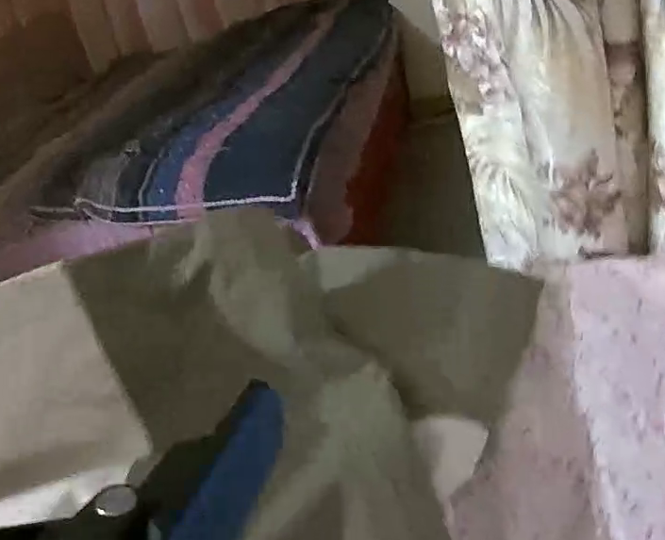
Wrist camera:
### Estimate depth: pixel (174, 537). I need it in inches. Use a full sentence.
The depth of pixel (174, 537) is 2.9 inches.

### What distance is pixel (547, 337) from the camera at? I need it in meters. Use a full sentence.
The distance between the lens and pixel (547, 337) is 0.323 meters.

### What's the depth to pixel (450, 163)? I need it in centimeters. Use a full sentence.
The distance between the lens and pixel (450, 163) is 210.7 centimeters.

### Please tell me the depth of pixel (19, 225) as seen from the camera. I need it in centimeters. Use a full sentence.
The estimated depth of pixel (19, 225) from the camera is 161.8 centimeters.

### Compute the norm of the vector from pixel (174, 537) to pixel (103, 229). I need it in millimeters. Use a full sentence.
The distance from pixel (174, 537) to pixel (103, 229) is 1527 millimeters.

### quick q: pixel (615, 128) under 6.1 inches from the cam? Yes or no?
no

